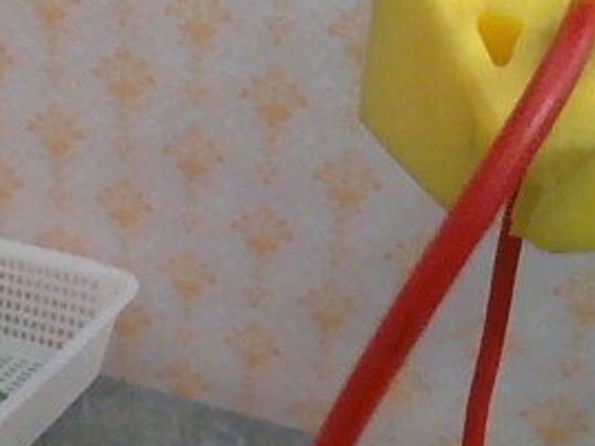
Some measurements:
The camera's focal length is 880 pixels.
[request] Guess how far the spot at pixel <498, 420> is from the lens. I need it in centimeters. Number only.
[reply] 79.8
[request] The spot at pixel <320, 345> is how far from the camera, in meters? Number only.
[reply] 0.825
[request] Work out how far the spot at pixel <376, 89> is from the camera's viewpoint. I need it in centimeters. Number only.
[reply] 11.9
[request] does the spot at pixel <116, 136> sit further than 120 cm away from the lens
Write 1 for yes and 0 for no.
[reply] 0
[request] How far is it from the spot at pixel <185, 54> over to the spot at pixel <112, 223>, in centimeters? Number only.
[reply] 18.6
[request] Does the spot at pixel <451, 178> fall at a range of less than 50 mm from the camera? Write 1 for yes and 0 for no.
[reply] 0
